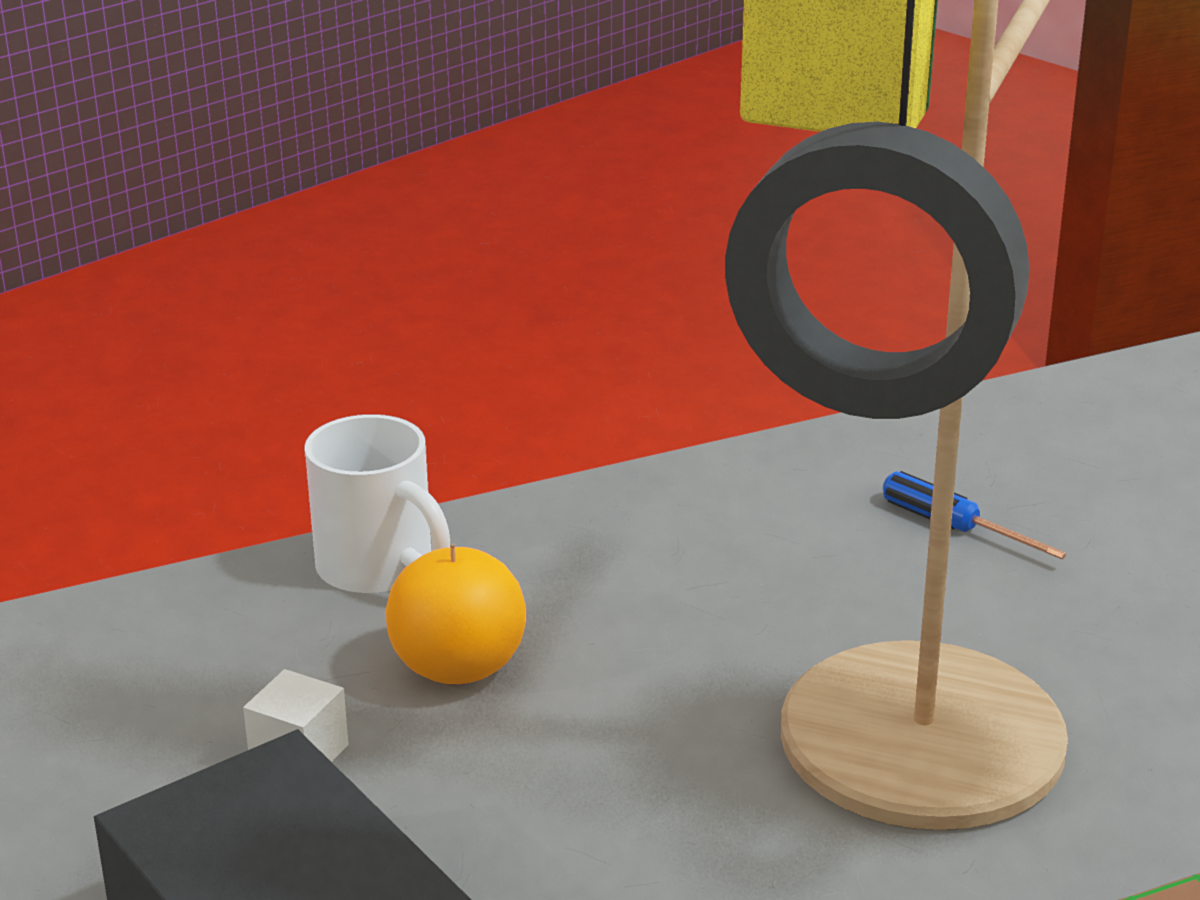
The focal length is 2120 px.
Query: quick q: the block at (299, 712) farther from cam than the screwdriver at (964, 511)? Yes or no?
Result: no
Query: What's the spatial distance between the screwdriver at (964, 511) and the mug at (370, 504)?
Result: 34.6 cm
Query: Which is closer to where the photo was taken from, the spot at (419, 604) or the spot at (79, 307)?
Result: the spot at (419, 604)
